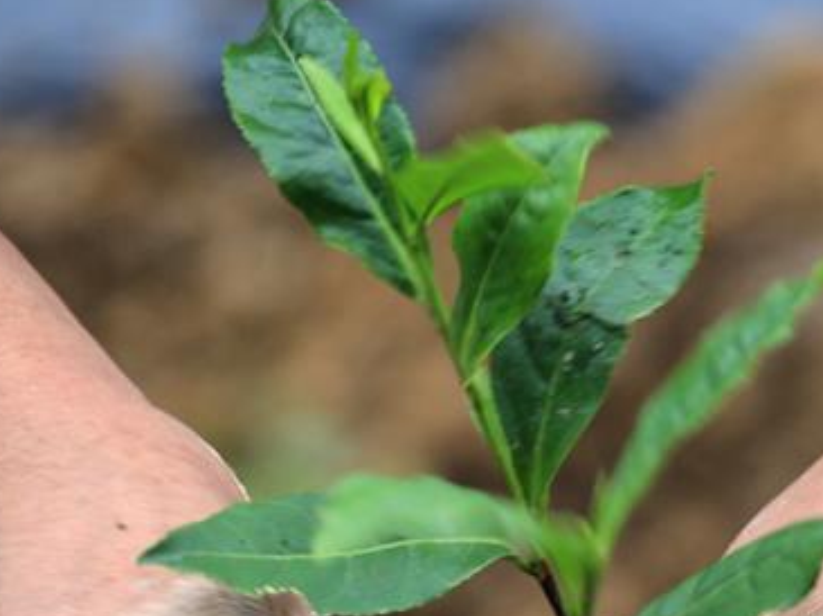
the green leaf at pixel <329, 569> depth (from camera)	22 inches.
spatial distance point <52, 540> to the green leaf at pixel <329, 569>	3 inches.
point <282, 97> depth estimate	23 inches.
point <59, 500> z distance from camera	25 inches.
